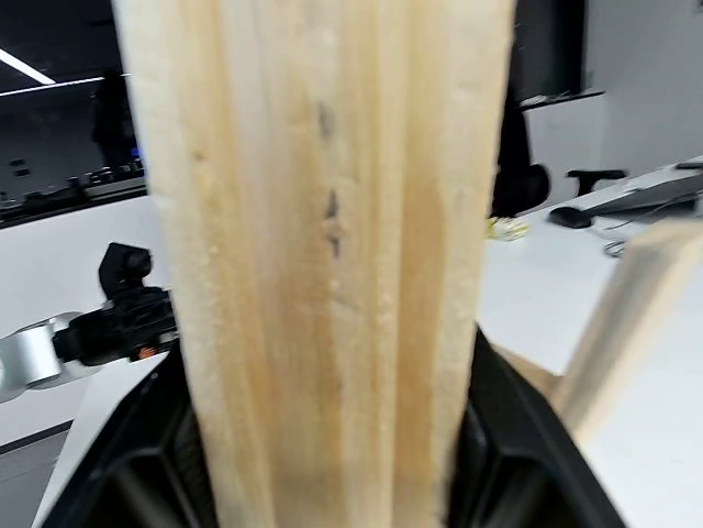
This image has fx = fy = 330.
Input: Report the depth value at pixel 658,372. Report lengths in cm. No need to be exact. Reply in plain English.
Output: Its depth is about 34 cm.
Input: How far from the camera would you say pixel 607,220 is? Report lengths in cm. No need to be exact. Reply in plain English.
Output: Pixel 607,220 sits about 73 cm away.
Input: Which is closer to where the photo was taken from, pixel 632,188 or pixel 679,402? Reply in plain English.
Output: I'd say pixel 679,402.
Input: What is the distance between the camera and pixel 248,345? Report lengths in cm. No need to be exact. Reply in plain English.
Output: Maybe 6 cm.
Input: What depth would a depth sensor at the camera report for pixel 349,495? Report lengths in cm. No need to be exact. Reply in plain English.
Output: Roughly 6 cm from the viewpoint.
